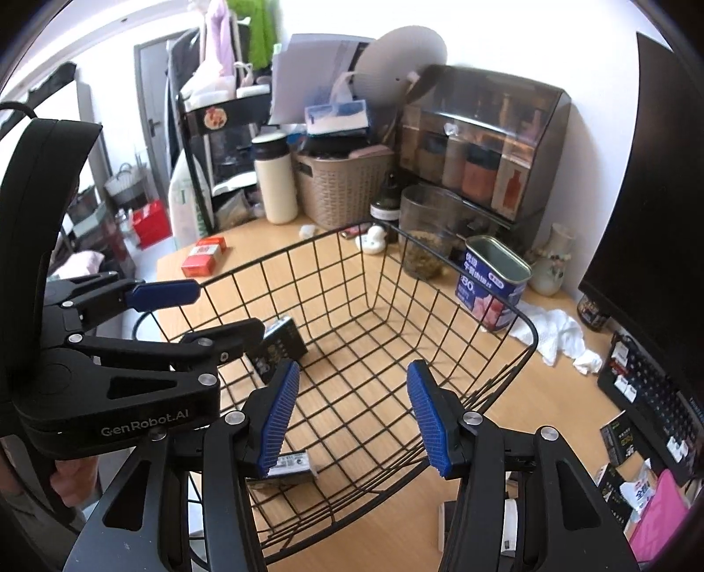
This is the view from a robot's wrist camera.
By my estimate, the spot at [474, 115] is 30.8 cm from the camera.
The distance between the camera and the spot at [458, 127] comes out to 30.2 cm.
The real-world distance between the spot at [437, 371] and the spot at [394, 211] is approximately 26.6 cm.
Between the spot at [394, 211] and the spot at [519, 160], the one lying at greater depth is the spot at [394, 211].
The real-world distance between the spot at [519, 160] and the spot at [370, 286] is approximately 26.8 cm.
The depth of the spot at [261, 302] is 36.5 cm.
